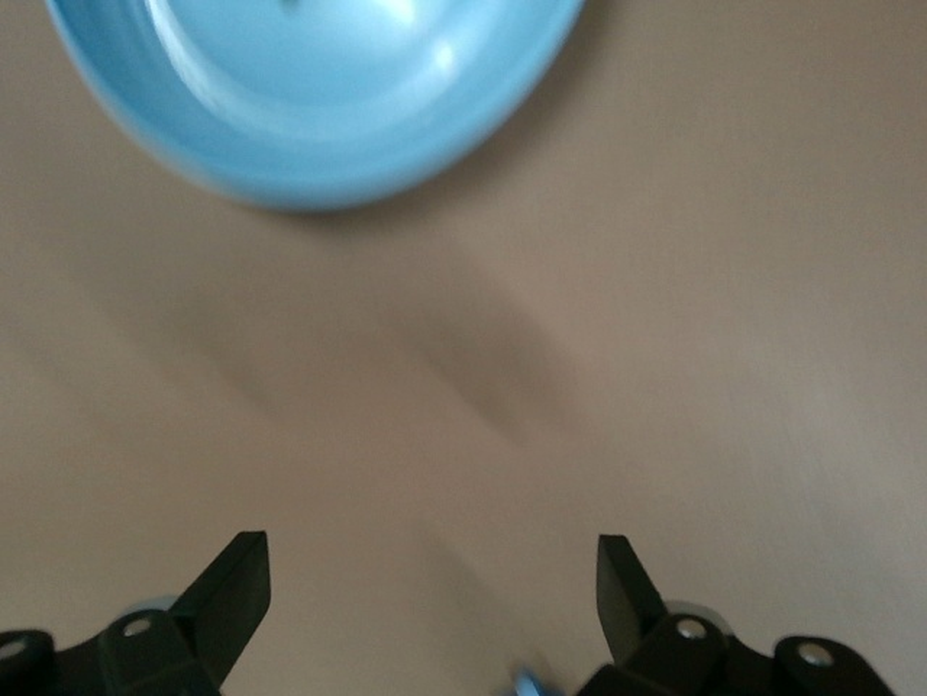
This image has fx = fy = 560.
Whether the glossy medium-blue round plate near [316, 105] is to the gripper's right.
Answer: no
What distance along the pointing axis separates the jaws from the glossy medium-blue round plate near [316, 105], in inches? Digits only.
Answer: 2
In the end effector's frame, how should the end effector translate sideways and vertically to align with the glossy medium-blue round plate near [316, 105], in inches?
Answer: 2 left, 6 up
